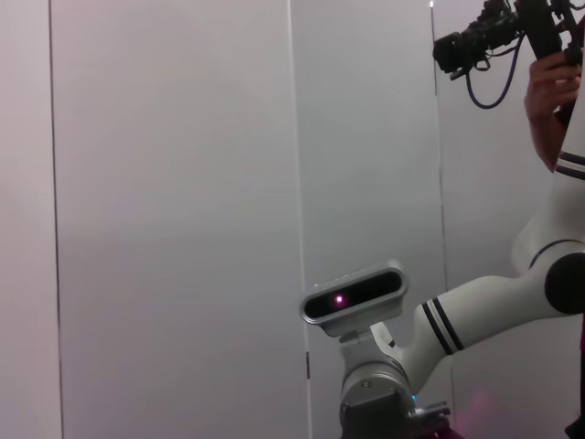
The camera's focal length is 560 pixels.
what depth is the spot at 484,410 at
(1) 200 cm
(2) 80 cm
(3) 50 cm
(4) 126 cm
(4)
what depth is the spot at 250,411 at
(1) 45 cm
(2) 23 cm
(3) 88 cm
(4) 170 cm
(3)
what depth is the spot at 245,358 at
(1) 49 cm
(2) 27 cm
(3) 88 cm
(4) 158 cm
(3)
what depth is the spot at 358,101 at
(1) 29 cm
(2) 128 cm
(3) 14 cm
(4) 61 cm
(2)
